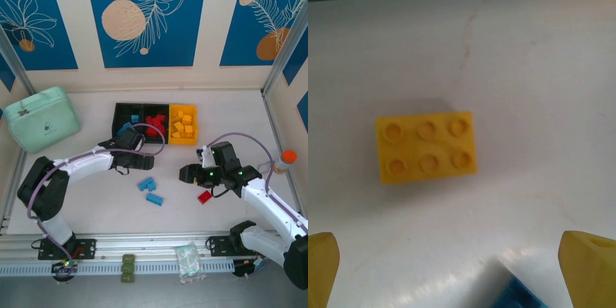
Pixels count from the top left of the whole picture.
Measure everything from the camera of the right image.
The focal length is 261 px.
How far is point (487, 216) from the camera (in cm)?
15.3
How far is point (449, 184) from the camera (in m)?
0.148
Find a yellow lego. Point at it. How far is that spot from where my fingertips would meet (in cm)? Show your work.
Where the fingertips would meet: pixel (448, 245), depth: about 9.4 cm
Yellow lego: pixel (425, 147), depth: about 12.4 cm
Forward = object depth - fingertip depth = 12.4 - 9.4 = 3.0 cm
Right of the fingertips: about -1.0 cm
Down from the fingertips: about -3.5 cm
Distance = sqrt(forward^2 + right^2 + down^2) = sqrt(3.0^2 + (-1.0)^2 + (-3.5)^2) = 4.7 cm
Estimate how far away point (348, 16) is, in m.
0.136
